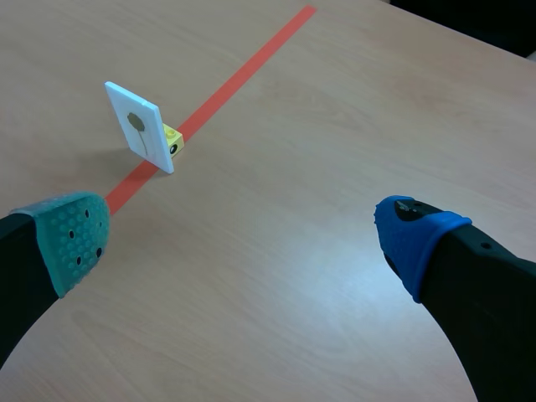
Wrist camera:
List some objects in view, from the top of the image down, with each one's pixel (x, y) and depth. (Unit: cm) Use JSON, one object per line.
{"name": "white square tile", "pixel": [140, 120], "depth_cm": 28.9}
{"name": "yellow toy block", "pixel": [174, 140], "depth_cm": 34.4}
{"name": "red tape strip", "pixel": [131, 183], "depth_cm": 33.4}

